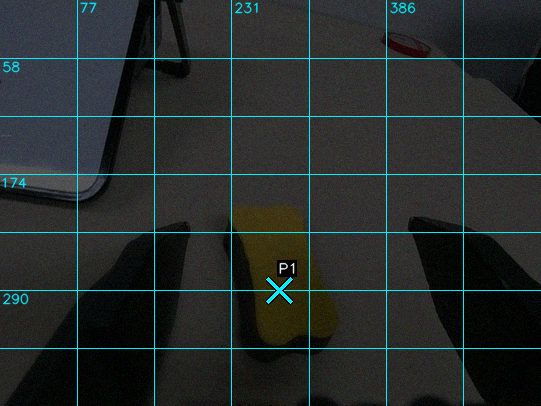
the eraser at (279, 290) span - 65mm
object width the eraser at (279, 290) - 35mm
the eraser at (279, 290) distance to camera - 127mm
